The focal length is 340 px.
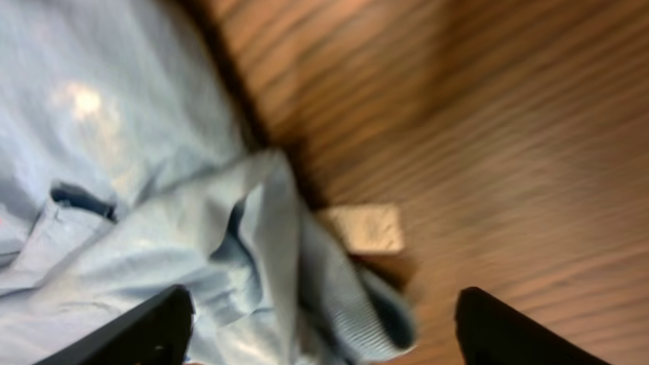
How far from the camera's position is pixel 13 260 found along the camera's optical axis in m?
0.22

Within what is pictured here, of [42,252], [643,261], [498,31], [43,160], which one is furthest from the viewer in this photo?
[42,252]

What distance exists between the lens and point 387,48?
0.11 meters

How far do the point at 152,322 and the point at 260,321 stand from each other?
104 millimetres

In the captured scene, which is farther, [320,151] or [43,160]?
[43,160]

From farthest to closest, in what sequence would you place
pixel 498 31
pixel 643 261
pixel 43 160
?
pixel 43 160
pixel 643 261
pixel 498 31

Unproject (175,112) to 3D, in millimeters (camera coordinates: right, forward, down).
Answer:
(-59, 134, -28)

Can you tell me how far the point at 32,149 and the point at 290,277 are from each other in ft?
0.48

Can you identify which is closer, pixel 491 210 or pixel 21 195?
pixel 491 210

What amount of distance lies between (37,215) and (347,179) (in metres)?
0.18

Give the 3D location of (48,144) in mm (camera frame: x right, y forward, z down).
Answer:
(-136, 165, -19)

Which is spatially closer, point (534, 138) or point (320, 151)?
point (534, 138)

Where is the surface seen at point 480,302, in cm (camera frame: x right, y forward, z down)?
(3.8, 8.2, 2.9)

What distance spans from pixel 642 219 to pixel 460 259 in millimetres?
66

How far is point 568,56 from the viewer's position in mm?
103

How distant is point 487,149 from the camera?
124mm

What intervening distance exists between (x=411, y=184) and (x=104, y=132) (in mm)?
137

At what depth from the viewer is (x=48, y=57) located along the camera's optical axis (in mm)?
139

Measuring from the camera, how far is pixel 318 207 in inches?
6.11

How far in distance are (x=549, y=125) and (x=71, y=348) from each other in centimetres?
14.3

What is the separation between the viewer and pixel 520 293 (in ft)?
0.51

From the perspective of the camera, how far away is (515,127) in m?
0.12

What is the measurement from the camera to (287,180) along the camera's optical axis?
0.14 metres
